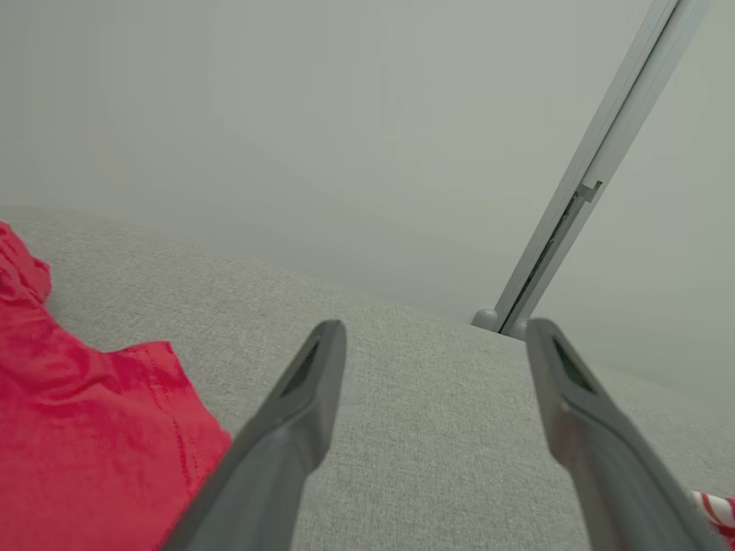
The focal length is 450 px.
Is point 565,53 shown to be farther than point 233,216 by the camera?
No

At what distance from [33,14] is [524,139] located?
0.65 meters

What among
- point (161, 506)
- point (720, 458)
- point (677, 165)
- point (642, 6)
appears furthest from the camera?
point (677, 165)

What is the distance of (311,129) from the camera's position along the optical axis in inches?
26.20

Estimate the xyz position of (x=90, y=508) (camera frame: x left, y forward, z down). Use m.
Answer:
(0.103, 0.181, 0.088)

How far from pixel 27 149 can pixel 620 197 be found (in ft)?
2.84

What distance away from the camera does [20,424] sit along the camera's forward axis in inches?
7.99

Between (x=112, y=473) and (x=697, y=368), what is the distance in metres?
0.92

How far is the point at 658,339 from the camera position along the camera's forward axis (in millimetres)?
742

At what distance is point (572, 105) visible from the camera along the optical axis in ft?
1.99

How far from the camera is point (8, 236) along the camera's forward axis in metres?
0.25

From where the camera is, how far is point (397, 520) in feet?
0.68

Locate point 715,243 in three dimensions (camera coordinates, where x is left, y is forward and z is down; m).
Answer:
(-0.561, 0.656, -0.056)

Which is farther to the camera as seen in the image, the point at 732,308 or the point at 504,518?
the point at 732,308

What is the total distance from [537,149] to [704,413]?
0.41 meters

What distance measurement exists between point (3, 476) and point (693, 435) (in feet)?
1.50

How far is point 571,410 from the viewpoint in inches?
2.86

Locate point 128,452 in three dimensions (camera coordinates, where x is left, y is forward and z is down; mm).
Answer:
(99, 203, 75)

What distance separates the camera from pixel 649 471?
59 mm

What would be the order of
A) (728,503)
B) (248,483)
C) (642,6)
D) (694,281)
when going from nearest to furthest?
(248,483) < (728,503) < (642,6) < (694,281)

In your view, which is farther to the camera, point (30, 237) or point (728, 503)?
point (30, 237)

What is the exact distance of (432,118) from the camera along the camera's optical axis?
0.64 meters

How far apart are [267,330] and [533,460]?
0.19 metres
